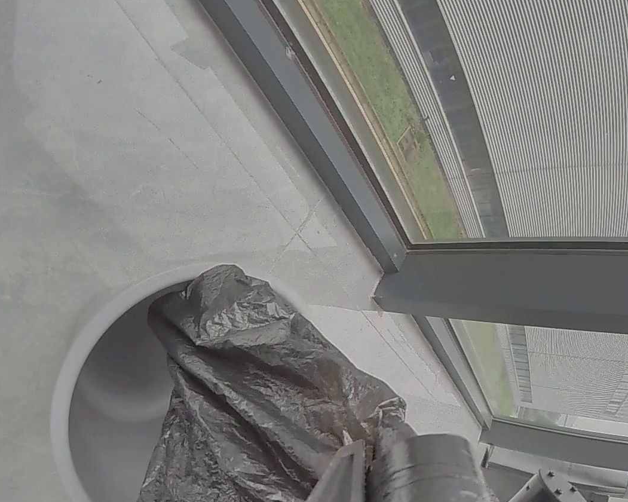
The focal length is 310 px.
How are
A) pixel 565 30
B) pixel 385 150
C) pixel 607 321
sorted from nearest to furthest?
pixel 565 30 < pixel 607 321 < pixel 385 150

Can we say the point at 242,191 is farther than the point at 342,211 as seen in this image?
No

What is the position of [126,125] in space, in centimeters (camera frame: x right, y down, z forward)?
(-24.9, -16.6, 37.3)

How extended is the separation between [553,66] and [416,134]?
0.258 meters

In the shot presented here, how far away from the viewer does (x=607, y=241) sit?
1.415 ft

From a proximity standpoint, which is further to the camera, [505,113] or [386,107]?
[386,107]

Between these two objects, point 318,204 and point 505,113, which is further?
point 318,204

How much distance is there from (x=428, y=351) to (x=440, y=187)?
22.78 inches

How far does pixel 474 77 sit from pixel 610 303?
0.439m

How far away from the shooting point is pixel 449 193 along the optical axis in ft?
1.935

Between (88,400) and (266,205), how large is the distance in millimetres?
384

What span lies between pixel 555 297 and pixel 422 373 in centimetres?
55.6

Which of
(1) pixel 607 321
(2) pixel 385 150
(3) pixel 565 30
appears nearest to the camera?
(3) pixel 565 30

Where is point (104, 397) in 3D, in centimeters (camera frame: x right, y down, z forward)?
(-26.8, 17.2, 32.8)

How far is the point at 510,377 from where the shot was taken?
994 millimetres

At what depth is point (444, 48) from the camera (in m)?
0.395

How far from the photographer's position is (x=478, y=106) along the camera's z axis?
0.432 metres

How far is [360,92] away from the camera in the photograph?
52.5cm

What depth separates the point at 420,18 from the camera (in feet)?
1.244

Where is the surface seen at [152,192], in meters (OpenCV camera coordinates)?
(-0.217, -0.080, 0.400)

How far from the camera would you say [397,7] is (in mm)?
382

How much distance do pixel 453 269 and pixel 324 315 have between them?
11.79 inches

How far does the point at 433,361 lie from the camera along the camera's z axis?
949 millimetres
